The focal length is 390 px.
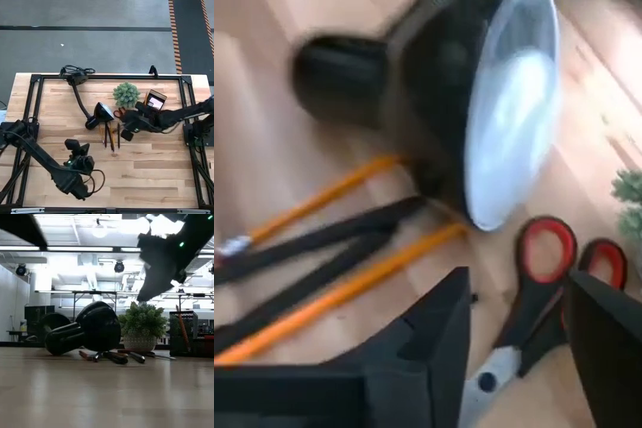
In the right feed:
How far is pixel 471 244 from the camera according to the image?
23.4cm

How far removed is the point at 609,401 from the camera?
0.234 feet

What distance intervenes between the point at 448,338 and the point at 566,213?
7.71 inches

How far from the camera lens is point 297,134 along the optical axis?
25.9 centimetres

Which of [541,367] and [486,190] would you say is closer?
[486,190]

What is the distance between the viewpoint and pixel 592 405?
80mm

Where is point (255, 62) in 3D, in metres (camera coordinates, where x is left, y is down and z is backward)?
(0.116, -0.104, -0.283)

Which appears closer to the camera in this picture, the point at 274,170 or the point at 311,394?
the point at 311,394

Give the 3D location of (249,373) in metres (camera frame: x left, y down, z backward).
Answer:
(0.016, 0.014, -0.038)

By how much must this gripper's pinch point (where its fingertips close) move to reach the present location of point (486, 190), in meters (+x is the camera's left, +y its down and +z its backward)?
(-0.002, -0.030, -0.076)

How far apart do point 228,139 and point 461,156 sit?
16.6 cm

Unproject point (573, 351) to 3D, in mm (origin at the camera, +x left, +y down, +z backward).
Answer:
(-35, 33, -89)

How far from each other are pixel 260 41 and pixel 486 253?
220 mm

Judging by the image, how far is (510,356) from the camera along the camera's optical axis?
7.91 inches

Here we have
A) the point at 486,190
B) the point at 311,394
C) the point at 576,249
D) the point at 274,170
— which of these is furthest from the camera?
the point at 274,170

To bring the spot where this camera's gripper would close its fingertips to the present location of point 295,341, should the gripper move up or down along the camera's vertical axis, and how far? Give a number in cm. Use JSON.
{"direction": "down", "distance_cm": 4.6}

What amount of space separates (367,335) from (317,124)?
13.9 cm

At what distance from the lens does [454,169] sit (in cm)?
16.6

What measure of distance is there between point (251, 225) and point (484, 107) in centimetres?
15.0

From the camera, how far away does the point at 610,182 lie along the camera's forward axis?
0.257 m

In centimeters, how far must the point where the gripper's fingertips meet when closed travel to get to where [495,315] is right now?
11.7

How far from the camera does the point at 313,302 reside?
0.703 ft

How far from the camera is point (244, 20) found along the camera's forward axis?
0.981 feet

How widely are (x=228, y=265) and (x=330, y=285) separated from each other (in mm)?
53

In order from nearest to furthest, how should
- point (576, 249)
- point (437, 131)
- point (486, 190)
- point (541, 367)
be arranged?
point (437, 131), point (486, 190), point (541, 367), point (576, 249)

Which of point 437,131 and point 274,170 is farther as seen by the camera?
point 274,170

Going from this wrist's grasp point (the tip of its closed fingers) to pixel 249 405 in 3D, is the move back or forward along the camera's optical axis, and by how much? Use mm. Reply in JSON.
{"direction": "back", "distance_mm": 68}
